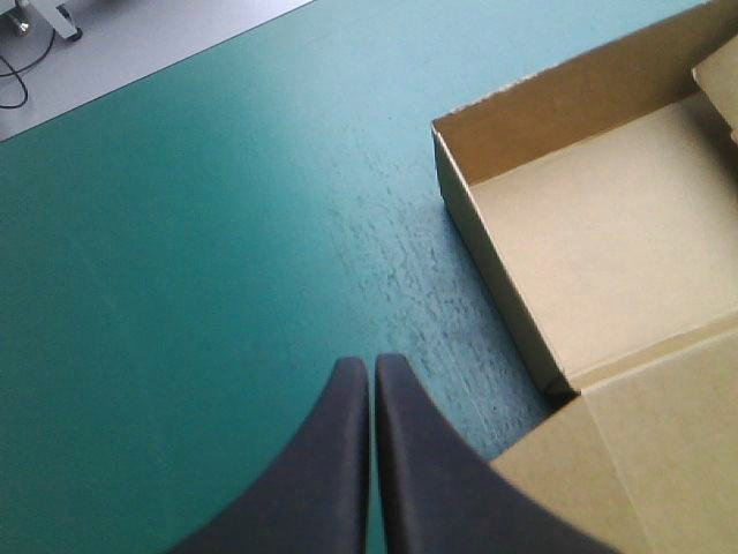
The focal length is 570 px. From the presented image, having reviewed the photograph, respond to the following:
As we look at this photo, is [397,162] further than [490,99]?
Yes

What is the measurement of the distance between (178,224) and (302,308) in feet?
0.515

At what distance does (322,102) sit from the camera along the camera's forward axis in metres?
0.571

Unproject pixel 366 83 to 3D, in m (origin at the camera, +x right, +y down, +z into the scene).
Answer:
(0.001, -0.164, 0.569)

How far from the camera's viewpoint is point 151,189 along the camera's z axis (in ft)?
1.865

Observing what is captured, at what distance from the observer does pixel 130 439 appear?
47.1 cm

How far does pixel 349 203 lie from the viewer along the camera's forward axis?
520 mm

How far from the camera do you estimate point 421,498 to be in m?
0.069

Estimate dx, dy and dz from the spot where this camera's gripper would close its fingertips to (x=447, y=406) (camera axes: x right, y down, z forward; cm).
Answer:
(6.2, 8.9, 31.3)

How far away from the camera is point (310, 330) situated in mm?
479

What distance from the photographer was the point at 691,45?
0.421 meters

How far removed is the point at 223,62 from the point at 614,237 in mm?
430

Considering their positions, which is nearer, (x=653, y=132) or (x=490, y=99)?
(x=490, y=99)

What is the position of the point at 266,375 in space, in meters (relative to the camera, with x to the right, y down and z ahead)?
(-0.081, 0.105, 0.471)

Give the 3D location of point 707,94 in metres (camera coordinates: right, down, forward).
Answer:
(0.260, -0.117, 0.437)

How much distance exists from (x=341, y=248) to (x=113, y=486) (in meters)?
0.265

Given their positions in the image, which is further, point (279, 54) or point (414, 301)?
point (279, 54)

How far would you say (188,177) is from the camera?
1.859 ft

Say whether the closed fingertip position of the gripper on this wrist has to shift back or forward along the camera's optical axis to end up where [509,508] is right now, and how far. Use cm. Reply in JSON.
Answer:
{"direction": "back", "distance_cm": 5.4}

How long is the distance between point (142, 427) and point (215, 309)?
111 millimetres

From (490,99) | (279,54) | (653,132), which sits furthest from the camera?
(279,54)

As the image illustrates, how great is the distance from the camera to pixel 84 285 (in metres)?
0.539

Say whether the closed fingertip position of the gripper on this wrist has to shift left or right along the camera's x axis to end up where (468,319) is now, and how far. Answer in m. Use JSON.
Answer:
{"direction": "right", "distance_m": 0.082}

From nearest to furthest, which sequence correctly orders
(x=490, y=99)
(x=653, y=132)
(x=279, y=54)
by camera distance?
(x=490, y=99)
(x=653, y=132)
(x=279, y=54)

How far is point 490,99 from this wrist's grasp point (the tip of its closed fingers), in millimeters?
321

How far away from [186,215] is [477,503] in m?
0.520

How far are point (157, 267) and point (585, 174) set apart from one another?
390 millimetres
